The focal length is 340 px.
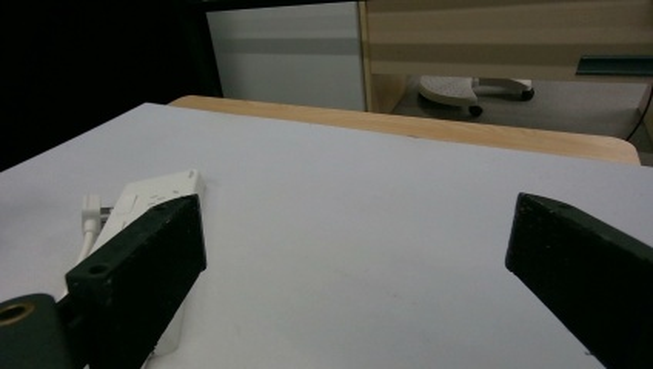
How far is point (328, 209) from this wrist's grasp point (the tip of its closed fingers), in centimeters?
23.0

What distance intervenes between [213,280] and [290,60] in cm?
148.2

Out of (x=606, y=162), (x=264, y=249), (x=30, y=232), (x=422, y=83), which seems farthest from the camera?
(x=422, y=83)

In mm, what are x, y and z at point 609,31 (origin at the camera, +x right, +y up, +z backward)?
(1000, 540, -1175)

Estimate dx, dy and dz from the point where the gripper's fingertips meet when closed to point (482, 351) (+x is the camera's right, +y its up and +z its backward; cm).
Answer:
(9.0, -9.9, -9.7)

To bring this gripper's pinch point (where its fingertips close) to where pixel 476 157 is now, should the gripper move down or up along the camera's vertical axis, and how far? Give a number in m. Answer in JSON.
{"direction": "up", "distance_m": 0.037}

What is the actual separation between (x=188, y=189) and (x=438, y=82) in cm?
182.4

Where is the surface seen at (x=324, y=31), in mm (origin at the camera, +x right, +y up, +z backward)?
(-8, 678, -1480)

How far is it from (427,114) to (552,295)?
1855 millimetres

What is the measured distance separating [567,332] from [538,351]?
0.084 feet

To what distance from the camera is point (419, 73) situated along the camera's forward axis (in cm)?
148.0

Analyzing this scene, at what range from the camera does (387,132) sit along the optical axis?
1.603 feet

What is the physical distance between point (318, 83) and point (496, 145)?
4.274ft

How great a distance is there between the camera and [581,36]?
3.970ft

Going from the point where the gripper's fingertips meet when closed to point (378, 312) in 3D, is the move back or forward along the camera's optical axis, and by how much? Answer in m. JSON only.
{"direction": "forward", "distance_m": 0.128}

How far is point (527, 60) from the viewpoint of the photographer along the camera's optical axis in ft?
4.312

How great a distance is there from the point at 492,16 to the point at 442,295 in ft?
4.484

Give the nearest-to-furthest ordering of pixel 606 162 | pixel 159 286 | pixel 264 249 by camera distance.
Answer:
1. pixel 159 286
2. pixel 264 249
3. pixel 606 162

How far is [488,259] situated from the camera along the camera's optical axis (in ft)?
0.873

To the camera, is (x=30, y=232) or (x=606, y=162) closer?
(x=606, y=162)

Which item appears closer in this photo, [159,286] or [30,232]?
[159,286]

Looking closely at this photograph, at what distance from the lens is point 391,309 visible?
241mm

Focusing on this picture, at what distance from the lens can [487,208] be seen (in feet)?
1.031

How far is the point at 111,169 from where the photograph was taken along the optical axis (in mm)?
474

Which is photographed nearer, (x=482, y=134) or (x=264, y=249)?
(x=264, y=249)

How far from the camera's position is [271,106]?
0.645 m

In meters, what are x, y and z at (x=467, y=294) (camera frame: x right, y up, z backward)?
(0.103, -0.081, -0.243)
